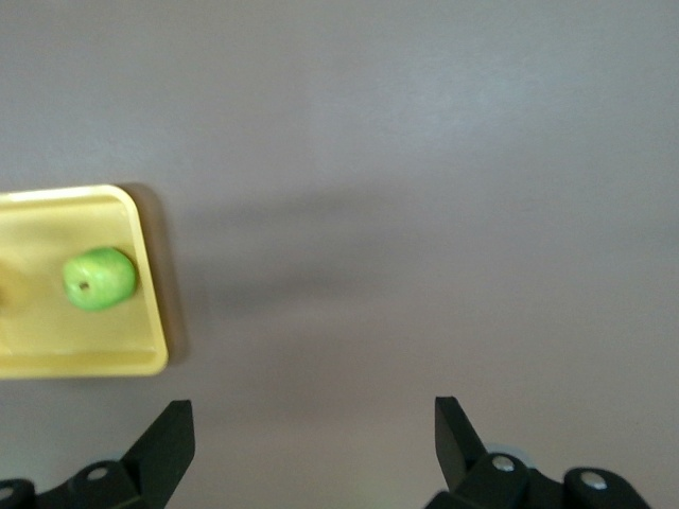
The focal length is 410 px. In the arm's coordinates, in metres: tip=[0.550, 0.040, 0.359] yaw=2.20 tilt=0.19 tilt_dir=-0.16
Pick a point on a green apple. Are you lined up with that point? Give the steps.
Green apple: pixel (100, 278)
Spot straight below the gripper: (369, 232)
Error right in the image ≈ -0.321 m
Error up in the image ≈ -0.046 m
Image right, in the arm's axes = (cos(yaw), sin(yaw)) = (cos(2.20), sin(2.20)) = (-0.589, 0.808)
Image up, in the arm's axes = (-sin(yaw), cos(yaw)) = (-0.808, -0.589)
Move = error right × image right + error up × image up = -0.321 × (-0.589, 0.808) + (-0.046) × (-0.808, -0.589) = (0.226, -0.232) m
New position = tip + move = (0.550, 0.040) + (0.226, -0.232) = (0.776, -0.192) m
Length of the move = √(0.226² + (-0.232)²) = 0.324 m
Lined up (within 0.02 m)? 0.324 ≥ 0.02, so no
